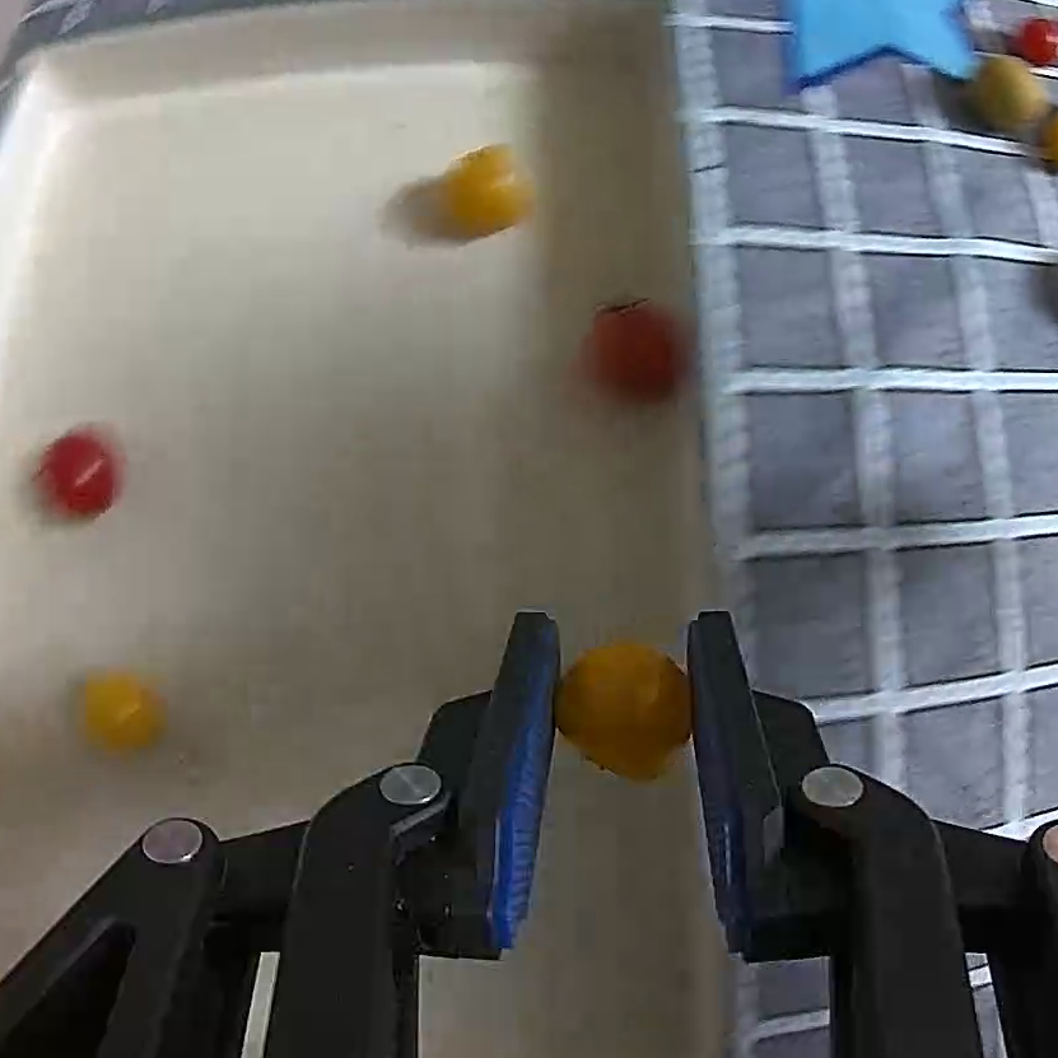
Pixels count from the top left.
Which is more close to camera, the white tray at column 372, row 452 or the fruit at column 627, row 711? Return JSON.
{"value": "fruit"}

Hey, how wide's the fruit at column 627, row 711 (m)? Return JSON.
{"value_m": 0.020}

